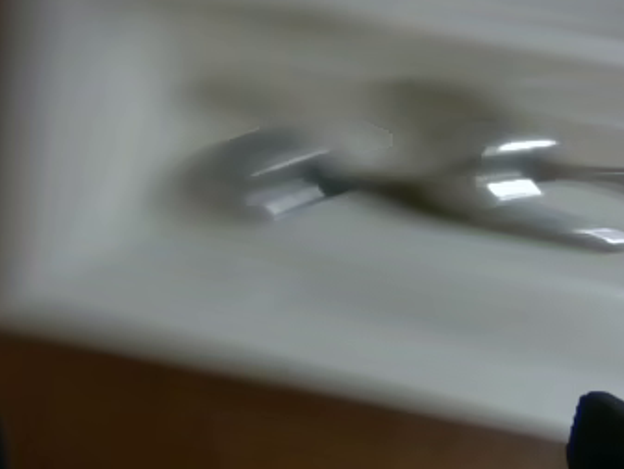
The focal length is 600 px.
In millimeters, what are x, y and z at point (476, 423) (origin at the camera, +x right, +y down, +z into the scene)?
(56, 64, 208)

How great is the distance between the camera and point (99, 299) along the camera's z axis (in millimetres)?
156

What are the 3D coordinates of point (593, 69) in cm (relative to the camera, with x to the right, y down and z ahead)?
(7.6, -4.5, 16.3)

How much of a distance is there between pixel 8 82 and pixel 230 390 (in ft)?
0.421

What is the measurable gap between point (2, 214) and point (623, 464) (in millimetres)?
196

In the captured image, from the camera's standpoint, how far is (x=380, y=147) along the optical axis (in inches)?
7.32

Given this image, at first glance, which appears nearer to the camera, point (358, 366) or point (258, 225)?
point (358, 366)

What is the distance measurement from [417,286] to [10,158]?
0.141 metres

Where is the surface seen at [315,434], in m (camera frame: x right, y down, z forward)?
(0.001, 0.070, 0.214)

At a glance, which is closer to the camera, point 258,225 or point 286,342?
point 286,342

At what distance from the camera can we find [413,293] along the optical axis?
0.176m

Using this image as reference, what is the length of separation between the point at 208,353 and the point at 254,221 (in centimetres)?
4.7

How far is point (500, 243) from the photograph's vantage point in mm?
190

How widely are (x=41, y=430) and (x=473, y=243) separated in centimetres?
17.1

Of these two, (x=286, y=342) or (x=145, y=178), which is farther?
(x=145, y=178)

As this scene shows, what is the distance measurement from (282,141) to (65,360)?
113 mm

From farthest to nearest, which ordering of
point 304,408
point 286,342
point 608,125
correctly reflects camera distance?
point 304,408 → point 608,125 → point 286,342

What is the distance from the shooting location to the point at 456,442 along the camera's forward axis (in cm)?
21.0

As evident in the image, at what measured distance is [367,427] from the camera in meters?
0.212

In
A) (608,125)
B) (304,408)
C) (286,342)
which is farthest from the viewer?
(304,408)

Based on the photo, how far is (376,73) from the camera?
0.176 m

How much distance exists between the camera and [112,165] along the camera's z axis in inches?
6.69

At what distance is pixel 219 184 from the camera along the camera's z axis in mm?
188
